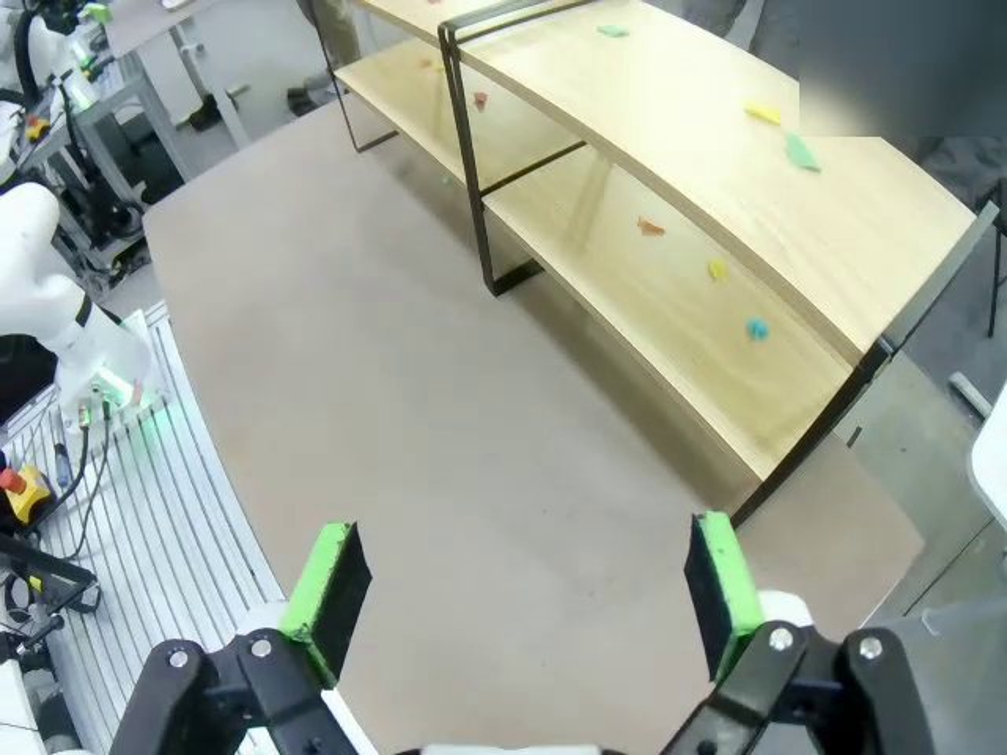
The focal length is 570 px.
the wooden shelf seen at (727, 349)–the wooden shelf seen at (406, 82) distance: 57.6 cm.
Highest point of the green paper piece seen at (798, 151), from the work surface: 33.5 cm.
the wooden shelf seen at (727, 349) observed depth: 46.5 cm.
